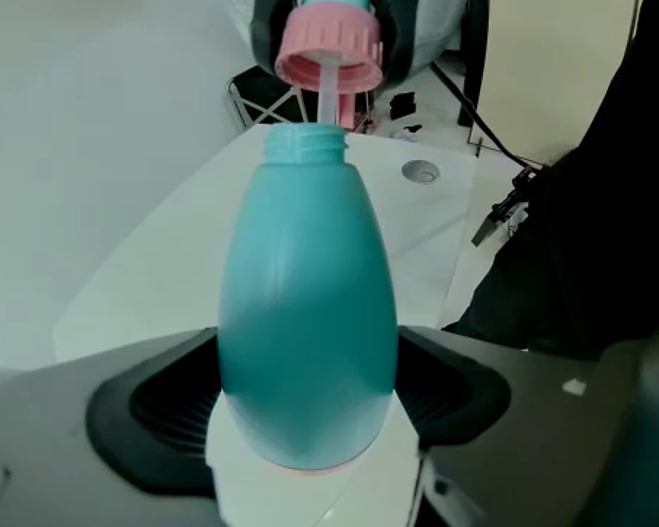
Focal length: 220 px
Q: At which pixel can you see a teal spray bottle, and how far away, in millimetres? Not visible? Then just say 'n/a'.
A: x=304, y=307, 61 mm
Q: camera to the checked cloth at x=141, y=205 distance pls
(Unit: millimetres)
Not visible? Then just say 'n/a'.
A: n/a
